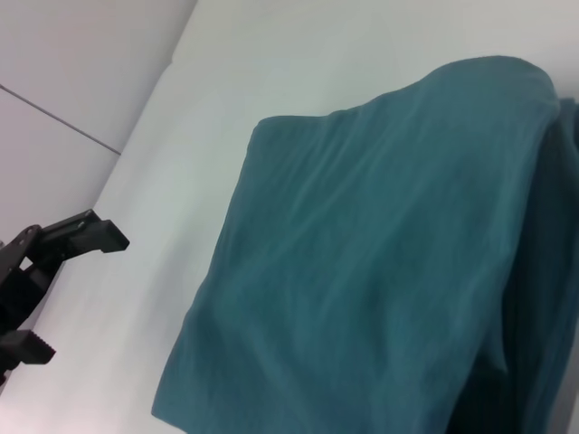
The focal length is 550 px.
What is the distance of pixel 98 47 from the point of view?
2.733 ft

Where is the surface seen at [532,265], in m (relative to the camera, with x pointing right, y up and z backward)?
(0.099, -0.019, -0.230)

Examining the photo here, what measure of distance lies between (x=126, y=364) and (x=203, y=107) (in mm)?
312

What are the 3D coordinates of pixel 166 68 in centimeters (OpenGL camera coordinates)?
(-20.9, 24.7, -89.7)

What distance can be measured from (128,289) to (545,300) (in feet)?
1.492

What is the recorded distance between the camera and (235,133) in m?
0.550

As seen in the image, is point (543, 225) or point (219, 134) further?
point (219, 134)

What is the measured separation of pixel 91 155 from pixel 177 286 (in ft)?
1.407

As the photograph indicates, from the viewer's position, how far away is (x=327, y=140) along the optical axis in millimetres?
394

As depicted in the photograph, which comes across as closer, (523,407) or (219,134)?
(523,407)

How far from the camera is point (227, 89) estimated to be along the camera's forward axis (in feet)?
2.046

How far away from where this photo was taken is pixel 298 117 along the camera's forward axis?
44.0 cm

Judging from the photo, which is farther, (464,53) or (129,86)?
(129,86)

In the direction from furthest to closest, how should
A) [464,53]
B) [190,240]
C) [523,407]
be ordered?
[190,240] → [464,53] → [523,407]

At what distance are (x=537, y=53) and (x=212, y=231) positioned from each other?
30.3cm

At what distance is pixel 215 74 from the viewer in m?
0.676

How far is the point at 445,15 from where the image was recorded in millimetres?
368

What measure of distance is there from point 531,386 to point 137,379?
35.3 centimetres

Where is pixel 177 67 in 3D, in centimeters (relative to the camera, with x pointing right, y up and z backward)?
(-17.3, 22.6, -81.8)

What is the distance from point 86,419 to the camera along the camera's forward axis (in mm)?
515

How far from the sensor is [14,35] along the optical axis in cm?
76.4

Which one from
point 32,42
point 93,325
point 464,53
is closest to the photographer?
point 464,53

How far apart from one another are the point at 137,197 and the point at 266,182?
12.61 inches
